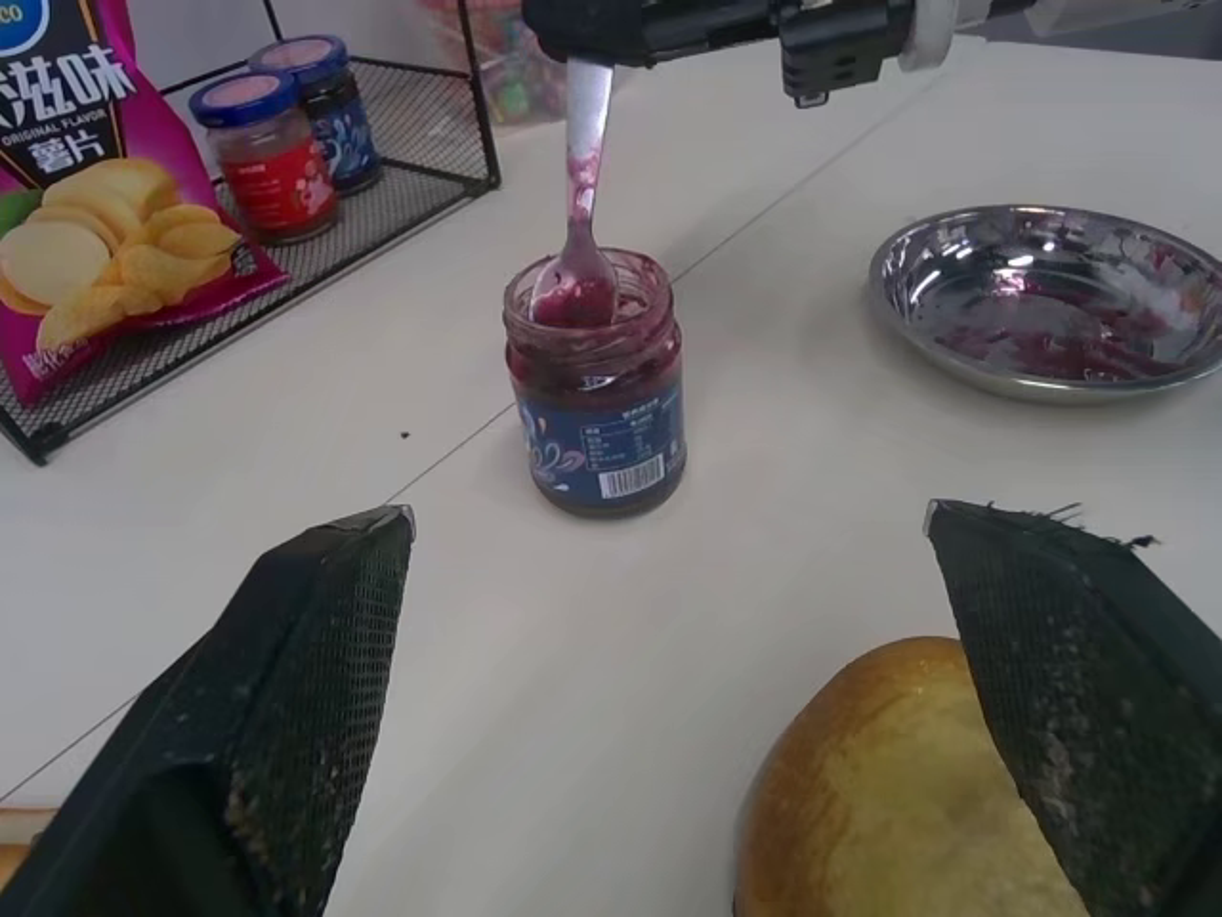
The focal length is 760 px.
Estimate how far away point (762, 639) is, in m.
0.235
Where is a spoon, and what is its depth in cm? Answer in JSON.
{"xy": [575, 295], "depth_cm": 23.7}
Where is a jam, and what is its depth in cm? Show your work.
Position in the image: (600, 390)
Endpoints: (514, 388), (680, 379)
Apparent size = √((680 - 514)² + (388 - 379)²) = 166 px
True size ≈ 5.4 cm
Distance from the camera = focal length × true size / apparent size = 760 × 5.4 / 166 = 24.7 cm
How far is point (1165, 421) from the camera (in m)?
0.281
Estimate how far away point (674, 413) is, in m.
0.259
